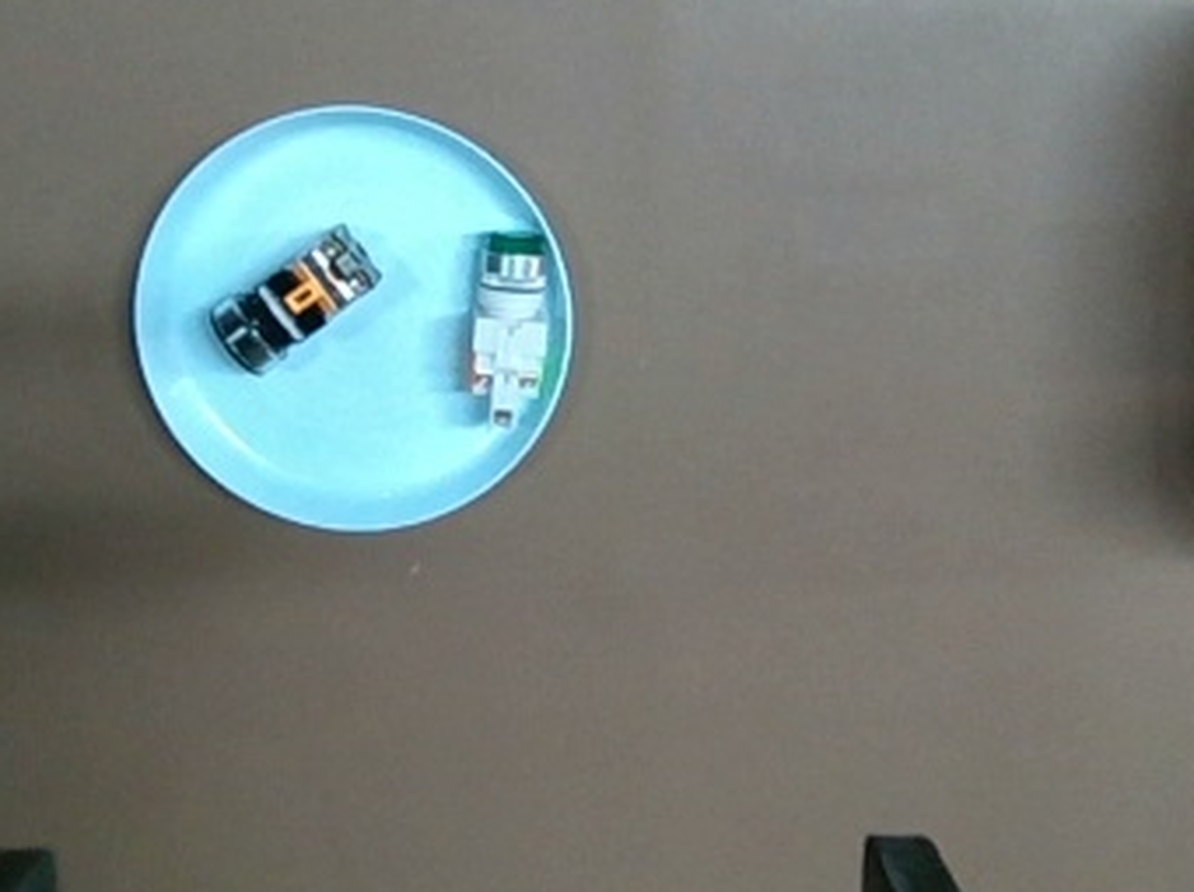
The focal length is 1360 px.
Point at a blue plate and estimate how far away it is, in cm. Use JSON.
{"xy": [348, 466], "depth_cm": 61.0}
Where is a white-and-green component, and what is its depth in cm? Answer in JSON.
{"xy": [509, 320], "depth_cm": 56.6}
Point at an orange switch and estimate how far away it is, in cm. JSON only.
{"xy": [295, 299], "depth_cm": 55.9}
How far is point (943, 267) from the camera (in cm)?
60.2
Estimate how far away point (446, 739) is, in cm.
64.4
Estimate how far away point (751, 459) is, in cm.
61.9
